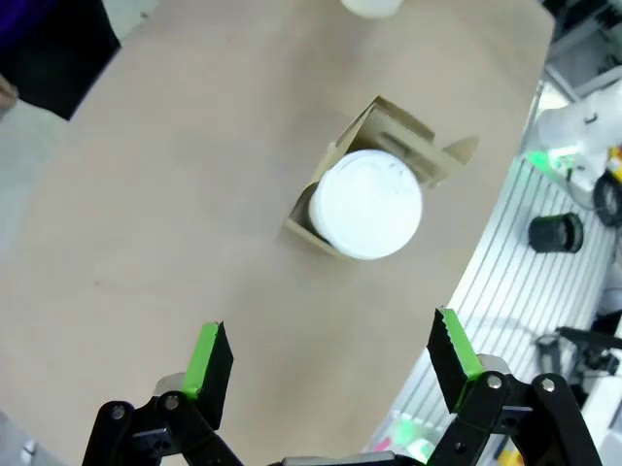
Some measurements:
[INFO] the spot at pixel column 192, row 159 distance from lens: 17.1 inches
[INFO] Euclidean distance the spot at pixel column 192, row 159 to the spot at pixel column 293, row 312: 9.3 inches
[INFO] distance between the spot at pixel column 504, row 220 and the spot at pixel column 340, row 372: 18.1 inches
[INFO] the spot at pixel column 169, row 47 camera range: 17.1 inches
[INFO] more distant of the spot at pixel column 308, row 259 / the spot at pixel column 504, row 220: The spot at pixel column 504, row 220
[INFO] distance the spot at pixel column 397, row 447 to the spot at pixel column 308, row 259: 16.7 inches
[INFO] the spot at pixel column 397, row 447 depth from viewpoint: 22.5 inches
